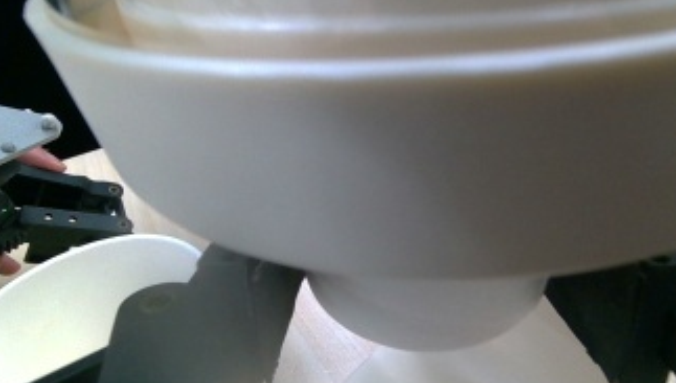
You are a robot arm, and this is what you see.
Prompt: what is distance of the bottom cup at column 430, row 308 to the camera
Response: about 7.5cm

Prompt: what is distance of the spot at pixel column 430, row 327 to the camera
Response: about 7.8cm

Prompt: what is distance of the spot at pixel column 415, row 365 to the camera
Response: about 20.4cm

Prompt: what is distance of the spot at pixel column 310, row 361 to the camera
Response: about 22.4cm

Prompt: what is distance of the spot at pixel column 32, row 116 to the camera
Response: about 20.8cm

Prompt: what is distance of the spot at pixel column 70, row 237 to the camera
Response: about 24.1cm

